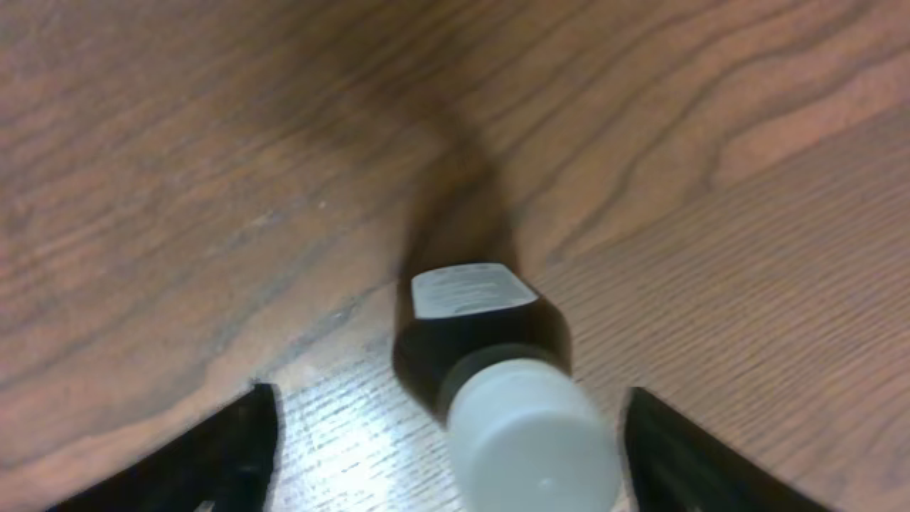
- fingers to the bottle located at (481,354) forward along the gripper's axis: 0.8cm.
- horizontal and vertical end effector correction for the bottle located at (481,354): Right: 0.7cm and up: 1.1cm.
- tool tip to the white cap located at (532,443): 2.3cm.
